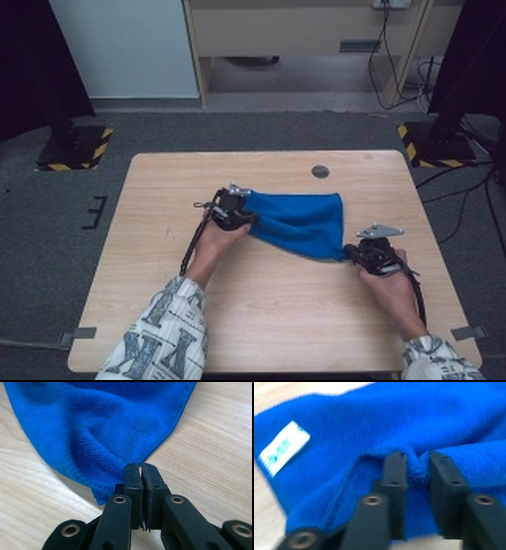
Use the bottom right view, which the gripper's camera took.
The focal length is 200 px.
What's your best estimate of how long the white label at (284, 446) is? (Unit: cm)
3.4 centimetres

